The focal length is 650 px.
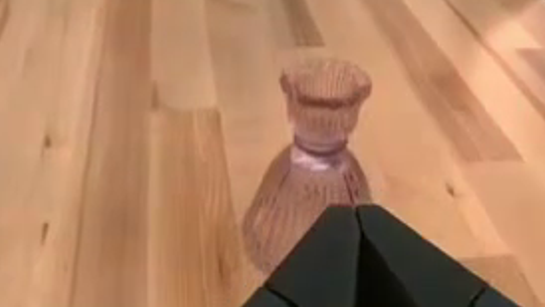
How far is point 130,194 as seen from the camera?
362mm

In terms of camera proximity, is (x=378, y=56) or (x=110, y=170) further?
(x=378, y=56)

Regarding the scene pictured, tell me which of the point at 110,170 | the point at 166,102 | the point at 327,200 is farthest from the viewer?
the point at 166,102

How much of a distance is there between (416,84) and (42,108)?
26.1 centimetres

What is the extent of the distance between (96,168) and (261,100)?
0.124 m

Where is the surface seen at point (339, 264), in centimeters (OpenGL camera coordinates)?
(0.9, -1.4, -8.2)

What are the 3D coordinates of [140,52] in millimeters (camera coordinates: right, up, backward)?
(-100, 77, -494)

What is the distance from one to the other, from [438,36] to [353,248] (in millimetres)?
483

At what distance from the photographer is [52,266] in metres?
0.318

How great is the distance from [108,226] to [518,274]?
0.693ft

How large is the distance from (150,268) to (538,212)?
216 mm

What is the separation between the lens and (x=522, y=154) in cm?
40.5

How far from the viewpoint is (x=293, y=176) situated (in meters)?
0.307

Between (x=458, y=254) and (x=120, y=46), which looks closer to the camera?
(x=458, y=254)

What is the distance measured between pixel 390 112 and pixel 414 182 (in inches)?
2.96

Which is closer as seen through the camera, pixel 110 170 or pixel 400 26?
pixel 110 170

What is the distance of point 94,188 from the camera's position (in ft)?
1.194

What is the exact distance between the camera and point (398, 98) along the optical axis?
454mm

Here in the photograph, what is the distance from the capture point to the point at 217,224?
345 mm

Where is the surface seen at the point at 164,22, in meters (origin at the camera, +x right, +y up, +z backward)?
(-0.090, 0.109, -0.538)

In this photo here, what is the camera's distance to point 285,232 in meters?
0.312

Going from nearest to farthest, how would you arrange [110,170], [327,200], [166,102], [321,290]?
[321,290] → [327,200] → [110,170] → [166,102]

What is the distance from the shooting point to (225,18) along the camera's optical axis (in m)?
0.547
